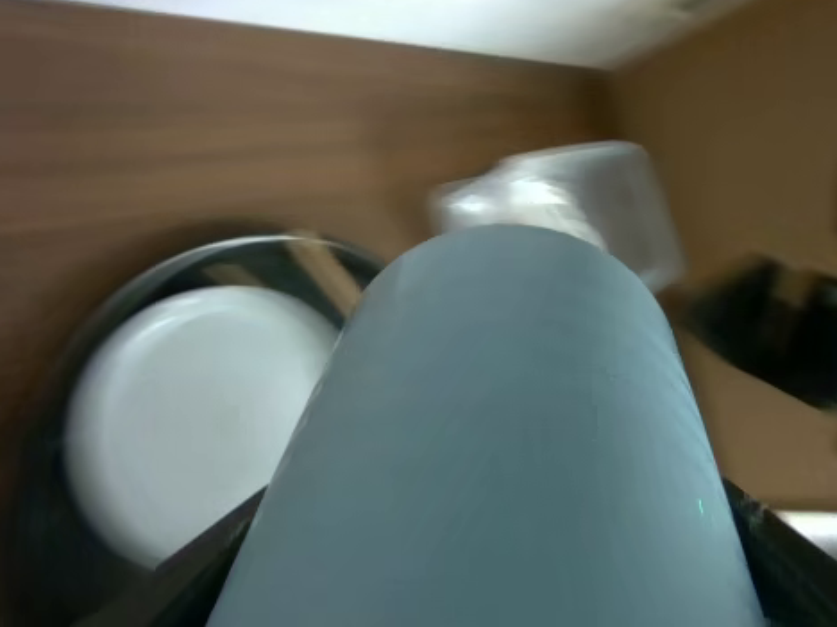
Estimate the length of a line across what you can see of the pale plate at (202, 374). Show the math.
Actual span ≈ 17.4 cm
Edge pixels: (117, 551), (242, 288)
Apparent span = √((242 − 117)² + (551 − 288)²) = 291 px
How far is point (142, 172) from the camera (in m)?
0.39
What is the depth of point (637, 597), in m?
0.06
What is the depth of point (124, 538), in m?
0.32
